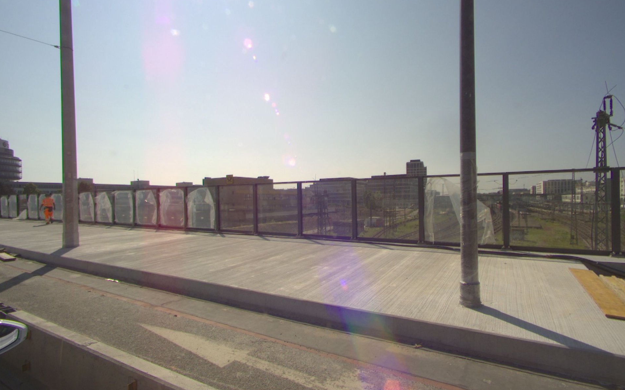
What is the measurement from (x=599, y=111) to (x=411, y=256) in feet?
52.0

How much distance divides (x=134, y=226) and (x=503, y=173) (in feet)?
50.0

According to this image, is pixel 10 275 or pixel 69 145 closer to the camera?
pixel 10 275

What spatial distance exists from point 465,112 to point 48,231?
55.2 feet

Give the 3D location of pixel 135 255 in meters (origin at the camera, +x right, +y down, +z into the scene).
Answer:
(-4.43, 1.47, 8.05)

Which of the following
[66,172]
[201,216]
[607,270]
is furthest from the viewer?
[201,216]

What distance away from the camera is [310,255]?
7611 millimetres

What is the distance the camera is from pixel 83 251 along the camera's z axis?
347 inches

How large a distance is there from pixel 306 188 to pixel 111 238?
281 inches

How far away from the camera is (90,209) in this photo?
20761mm

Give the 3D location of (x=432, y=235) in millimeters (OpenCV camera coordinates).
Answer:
(3226, 1064, 8667)

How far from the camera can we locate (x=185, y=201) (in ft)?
46.0

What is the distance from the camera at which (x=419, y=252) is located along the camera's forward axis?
7692 mm

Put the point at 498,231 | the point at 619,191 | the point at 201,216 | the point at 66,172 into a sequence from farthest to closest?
the point at 201,216
the point at 66,172
the point at 498,231
the point at 619,191

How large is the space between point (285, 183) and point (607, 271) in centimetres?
853

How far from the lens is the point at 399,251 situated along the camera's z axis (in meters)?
7.86

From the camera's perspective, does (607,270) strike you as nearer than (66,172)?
Yes

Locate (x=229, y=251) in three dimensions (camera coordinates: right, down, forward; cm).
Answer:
(-215, 143, 839)

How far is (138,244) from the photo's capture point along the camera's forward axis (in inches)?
391

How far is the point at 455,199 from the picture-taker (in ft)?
27.6

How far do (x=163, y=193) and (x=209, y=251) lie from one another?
792cm

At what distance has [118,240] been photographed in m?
10.9

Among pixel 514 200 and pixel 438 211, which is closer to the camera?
pixel 514 200
